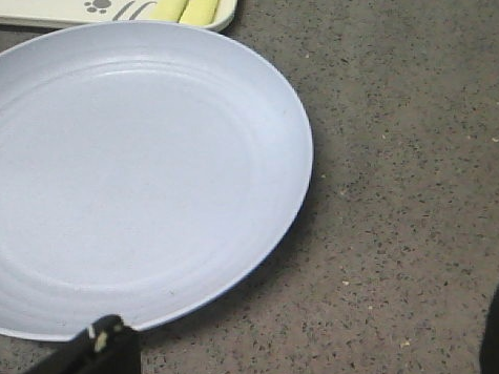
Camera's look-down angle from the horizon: 53 deg
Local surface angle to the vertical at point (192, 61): 51 deg
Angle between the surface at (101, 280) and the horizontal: 1 deg
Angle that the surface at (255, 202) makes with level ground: 22 deg
